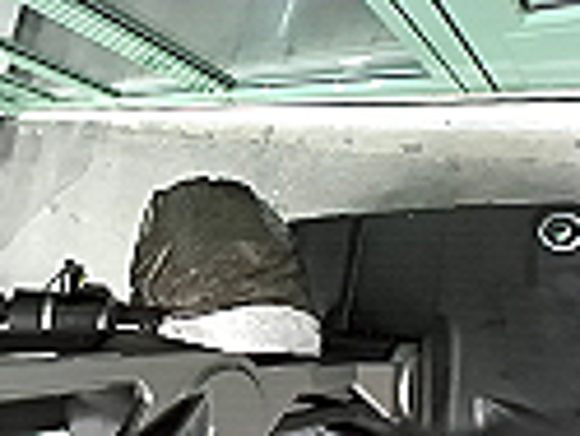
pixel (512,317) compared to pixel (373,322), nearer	Pixel (512,317).
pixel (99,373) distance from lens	282 millimeters.
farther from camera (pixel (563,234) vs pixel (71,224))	Pixel (71,224).
